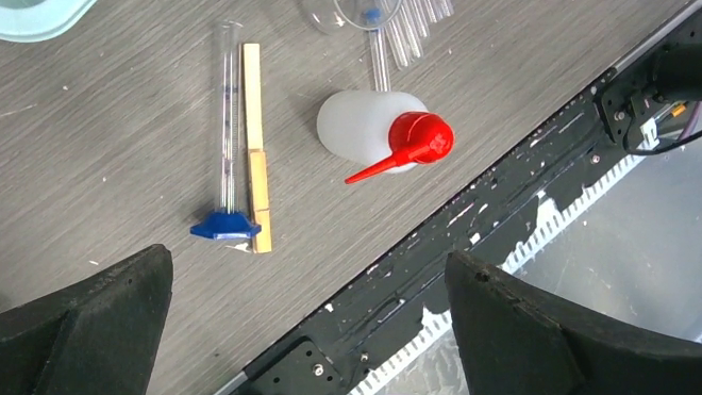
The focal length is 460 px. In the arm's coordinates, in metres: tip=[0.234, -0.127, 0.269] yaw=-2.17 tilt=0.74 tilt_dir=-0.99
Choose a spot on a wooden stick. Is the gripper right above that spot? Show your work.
Wooden stick: at (253, 142)
Spot straight below the gripper: (211, 161)
Offset right in the picture ≈ 0.034 m
Offset up in the picture ≈ 0.016 m
Picture right, in the arm's axes = (cos(yaw), sin(yaw)) = (cos(-2.17), sin(-2.17)) = (-0.564, -0.826)
Picture up, in the arm's axes = (-sin(yaw), cos(yaw)) = (0.826, -0.564)
Move = offset right × picture right + offset up × picture up = 0.034 × (-0.564, -0.826) + 0.016 × (0.826, -0.564) = (-0.006, -0.037) m
Target = tip + move = (0.234, -0.127) + (-0.006, -0.037) = (0.228, -0.164) m
Distance to move = √((-0.006)² + (-0.037)²) = 0.037 m
Lined up (within 0.02 m)? 0.037 ≥ 0.02, so no
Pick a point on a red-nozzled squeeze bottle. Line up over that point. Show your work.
Red-nozzled squeeze bottle: at (368, 125)
Spot straight below the gripper: (211, 161)
Offset right in the picture ≈ 0.098 m
Offset up in the picture ≈ 0.033 m
Picture right, in the arm's axes = (cos(yaw), sin(yaw)) = (cos(-2.17), sin(-2.17)) = (-0.564, -0.826)
Picture up, in the arm's axes = (-sin(yaw), cos(yaw)) = (0.826, -0.564)
Move = offset right × picture right + offset up × picture up = 0.098 × (-0.564, -0.826) + 0.033 × (0.826, -0.564) = (-0.028, -0.100) m
Target = tip + move = (0.234, -0.127) + (-0.028, -0.100) = (0.206, -0.227) m
Distance to move = √((-0.028)² + (-0.100)²) = 0.104 m
Lined up before the move (within 0.02 m)? 0.104 ≥ 0.02, so no
